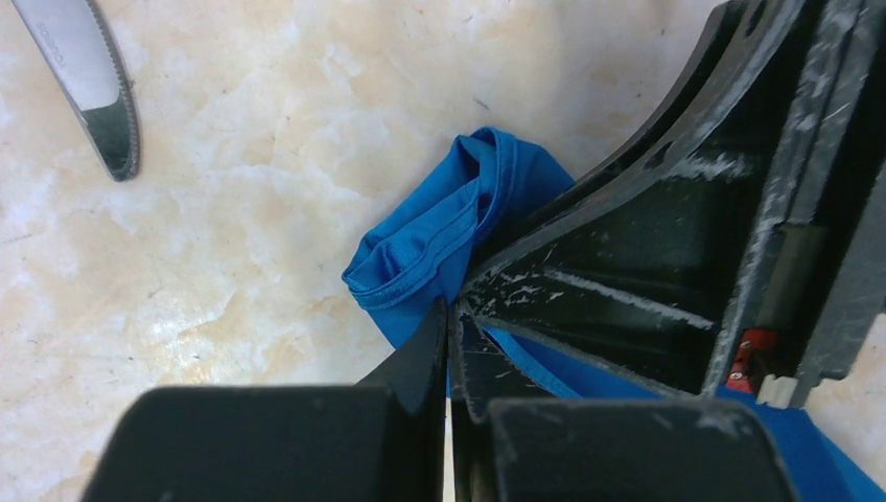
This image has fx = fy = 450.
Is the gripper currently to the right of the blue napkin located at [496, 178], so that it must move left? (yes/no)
No.
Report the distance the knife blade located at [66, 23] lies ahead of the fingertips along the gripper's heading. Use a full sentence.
The approach depth from the fingertips to the knife blade located at [66, 23] is about 7.9 centimeters.
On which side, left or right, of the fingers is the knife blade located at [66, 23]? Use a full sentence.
Aligning the TCP with the knife blade located at [66, 23] requires a shift to the left.
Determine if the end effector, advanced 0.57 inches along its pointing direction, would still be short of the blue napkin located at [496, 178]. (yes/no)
Yes.
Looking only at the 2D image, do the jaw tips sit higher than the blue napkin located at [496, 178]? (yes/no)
No.
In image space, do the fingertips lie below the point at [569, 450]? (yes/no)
No.
